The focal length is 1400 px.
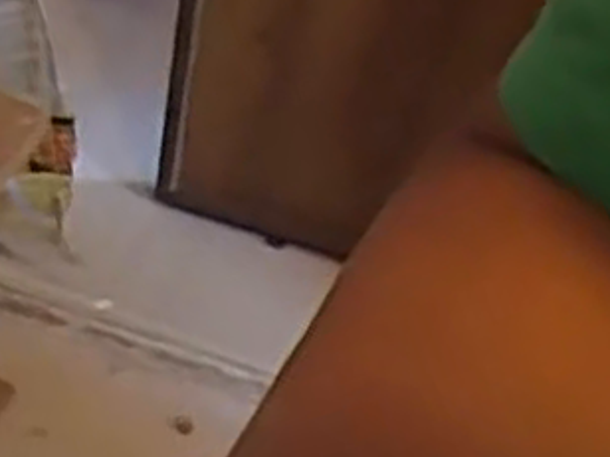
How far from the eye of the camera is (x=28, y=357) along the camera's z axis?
1.310 meters

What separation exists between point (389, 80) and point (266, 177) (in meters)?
0.155

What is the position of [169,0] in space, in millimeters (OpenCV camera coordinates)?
(-171, -290, 1765)

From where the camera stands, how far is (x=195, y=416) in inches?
51.51

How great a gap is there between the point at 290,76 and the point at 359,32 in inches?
2.93

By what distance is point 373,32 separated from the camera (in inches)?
49.19

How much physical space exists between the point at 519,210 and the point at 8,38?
3.101ft

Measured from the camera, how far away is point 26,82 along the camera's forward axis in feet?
4.056

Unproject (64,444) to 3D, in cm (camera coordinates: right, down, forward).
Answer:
(-21.8, 19.7, 126.5)

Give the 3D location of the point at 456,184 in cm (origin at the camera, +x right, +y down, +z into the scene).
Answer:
(3.3, -1.0, 31.9)

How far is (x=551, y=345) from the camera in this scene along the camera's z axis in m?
0.281

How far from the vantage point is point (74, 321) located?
1340 millimetres

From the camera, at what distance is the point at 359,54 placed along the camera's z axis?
4.143 ft

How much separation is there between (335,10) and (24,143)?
34.9cm

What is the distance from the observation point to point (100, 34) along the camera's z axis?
175.6 centimetres

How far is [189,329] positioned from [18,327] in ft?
0.539

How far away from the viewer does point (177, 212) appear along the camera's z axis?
4.578 feet

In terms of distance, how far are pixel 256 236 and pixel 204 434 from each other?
8.66 inches
